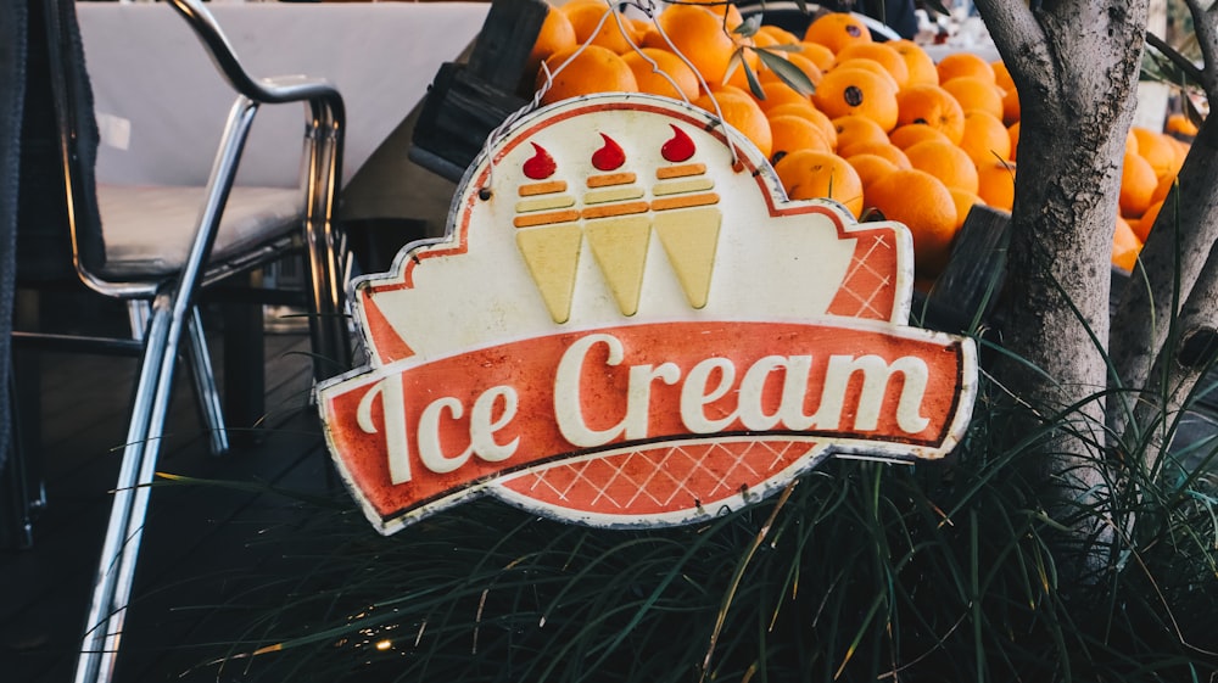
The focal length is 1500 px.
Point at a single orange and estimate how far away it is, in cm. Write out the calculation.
Pixel: (918, 214)
Opposite edges: (894, 171), (946, 262)
Apparent size = √((946 − 894)² + (262 − 171)²) = 105 px
True size ≈ 8.5 cm
Distance = focal length × true size ÷ apparent size = 1500 × 8.5 ÷ 105 = 121.4 cm
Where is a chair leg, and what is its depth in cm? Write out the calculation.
Pixel: (324, 258)
Opposite edges: (319, 117), (329, 375)
Apparent size = √((329 − 319)² + (375 − 117)²) = 258 px
True size ≈ 27.4 cm
Distance = focal length × true size ÷ apparent size = 1500 × 27.4 ÷ 258 = 159.3 cm
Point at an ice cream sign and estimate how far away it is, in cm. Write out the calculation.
Pixel: (635, 334)
Opposite edges: (318, 387), (966, 339)
Apparent size = √((966 − 318)² + (387 − 339)²) = 650 px
True size ≈ 37.9 cm
Distance = focal length × true size ÷ apparent size = 1500 × 37.9 ÷ 650 = 87.5 cm
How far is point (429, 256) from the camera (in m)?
0.876
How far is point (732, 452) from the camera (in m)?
0.886
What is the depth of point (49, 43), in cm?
114.2
